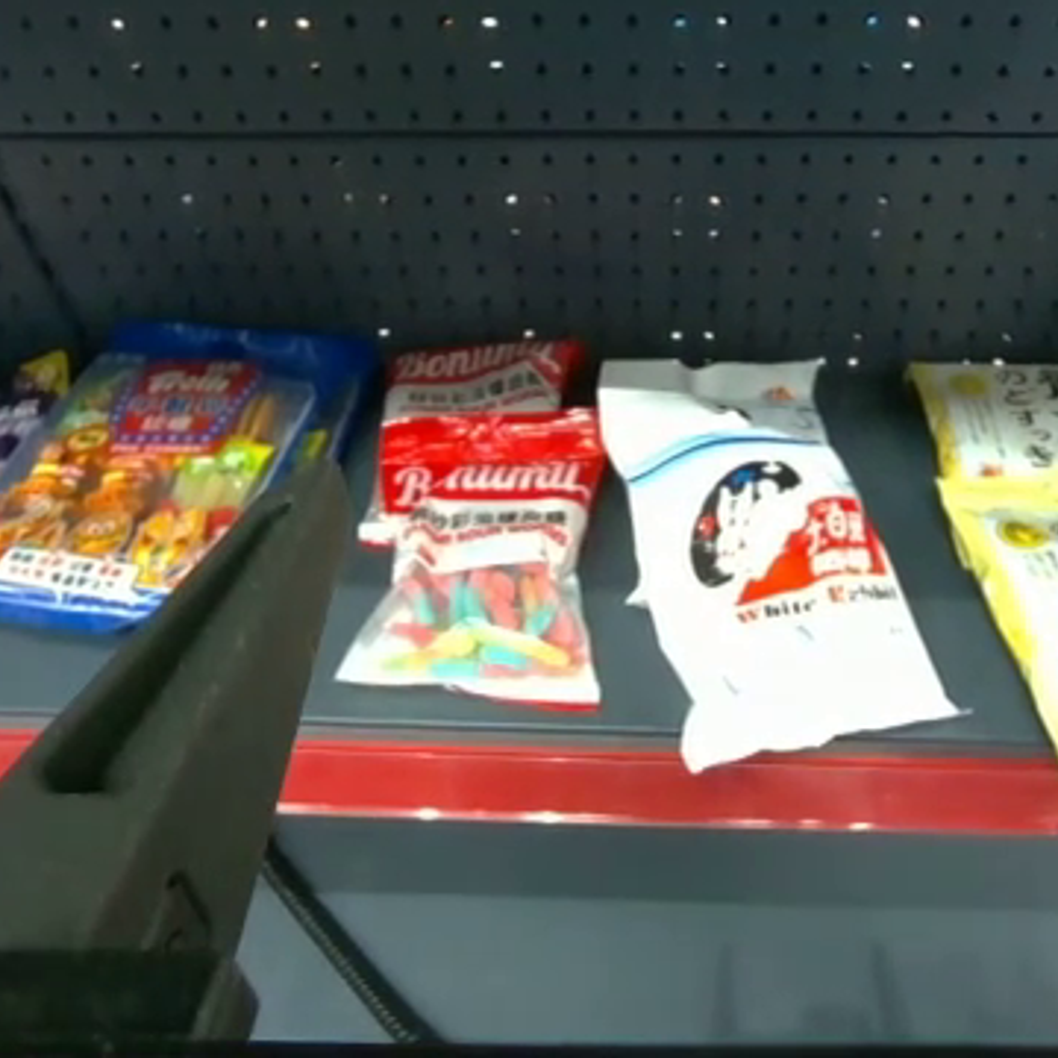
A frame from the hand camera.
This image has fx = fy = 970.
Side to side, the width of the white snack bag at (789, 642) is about 109 millimeters.
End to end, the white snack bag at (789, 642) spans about 163 millimeters.
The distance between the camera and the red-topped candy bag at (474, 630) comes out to 446 millimeters.
